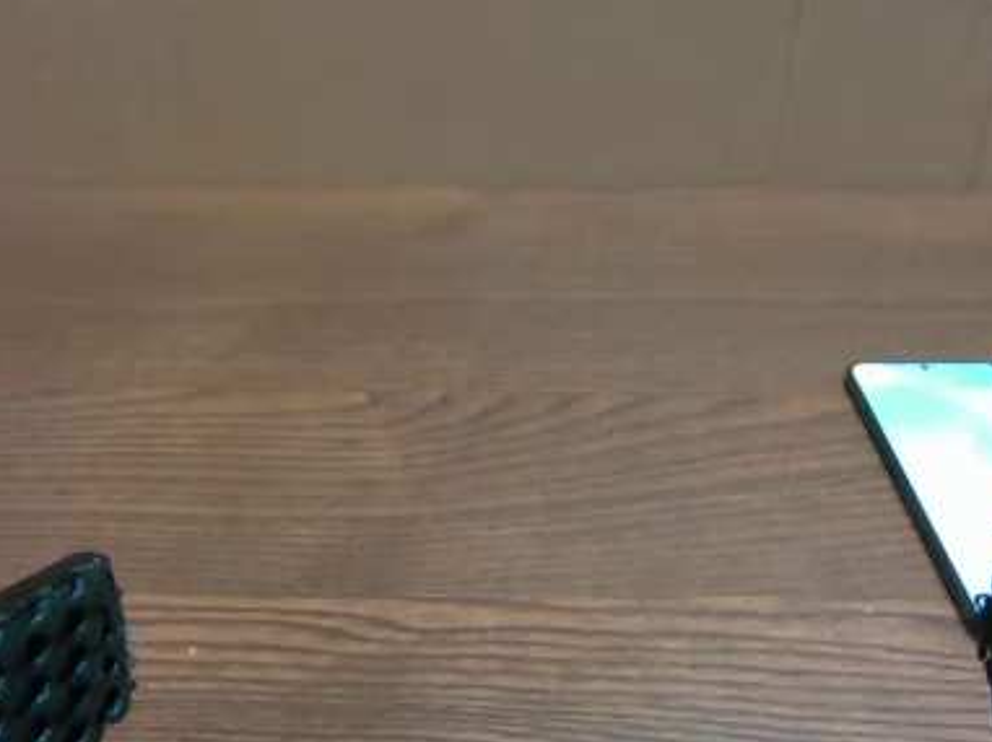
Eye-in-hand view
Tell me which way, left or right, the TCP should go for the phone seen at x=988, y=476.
Should be right.
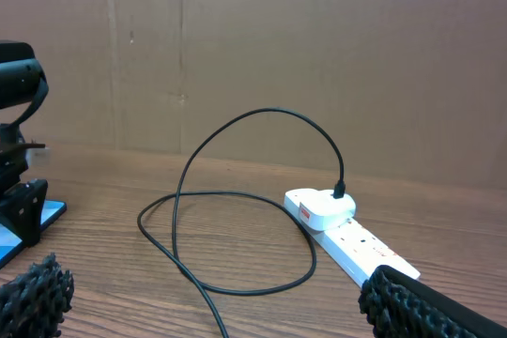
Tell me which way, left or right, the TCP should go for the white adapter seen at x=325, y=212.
Should be right.
